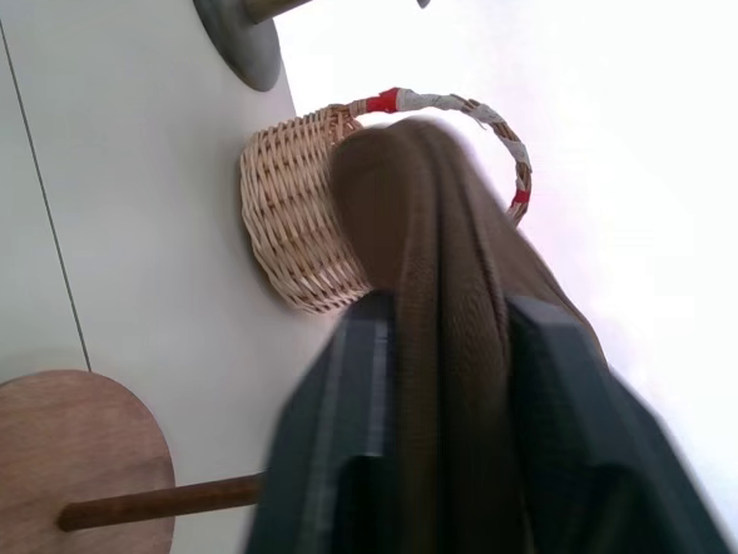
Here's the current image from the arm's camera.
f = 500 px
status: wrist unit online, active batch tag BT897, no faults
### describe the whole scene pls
Dark gripper fingers are holding a folded brown cloth close to the camera. Behind it is a woven basket whose handle has red and white wrapping, on a light surface with a thin dark seam. A round wooden base with a rod is at the lower left, and part of a grey round base with a rod shows at the top.

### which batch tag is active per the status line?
BT897

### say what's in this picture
A gripper holds a piece of brown fabric in front of a small wicker basket, with round-based stands nearby.

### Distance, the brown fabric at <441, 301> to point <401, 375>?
1.5 centimetres.

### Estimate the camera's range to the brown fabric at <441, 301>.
7.8 centimetres.

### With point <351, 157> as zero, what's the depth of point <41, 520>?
8.3 centimetres.

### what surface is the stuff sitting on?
A plain white or light grey surface

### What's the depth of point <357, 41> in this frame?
71.3 centimetres.

